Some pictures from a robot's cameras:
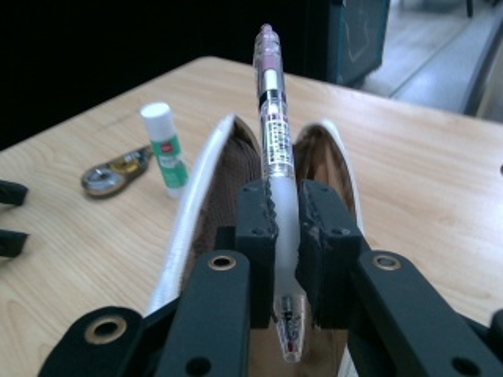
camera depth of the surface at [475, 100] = 1507 mm.
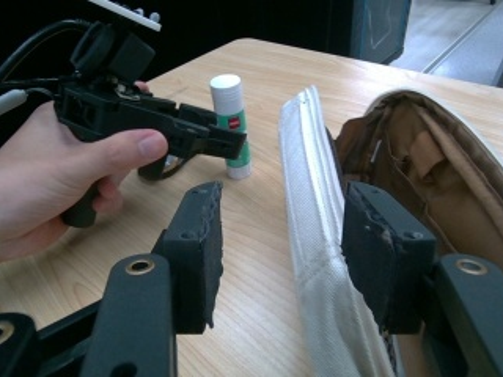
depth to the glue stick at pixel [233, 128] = 295 mm.
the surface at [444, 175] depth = 190 mm.
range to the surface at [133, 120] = 219 mm.
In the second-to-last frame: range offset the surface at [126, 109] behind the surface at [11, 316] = 261 mm.
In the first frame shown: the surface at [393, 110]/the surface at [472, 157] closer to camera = The surface at [472, 157].
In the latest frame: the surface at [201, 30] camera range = 1350 mm.
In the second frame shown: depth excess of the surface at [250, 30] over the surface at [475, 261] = 1455 mm.
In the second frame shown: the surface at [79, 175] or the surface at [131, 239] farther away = The surface at [131, 239].
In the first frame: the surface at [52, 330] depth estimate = 256 mm.
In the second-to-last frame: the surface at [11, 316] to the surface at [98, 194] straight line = 135 mm.
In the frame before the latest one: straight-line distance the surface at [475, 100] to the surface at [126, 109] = 1570 mm.
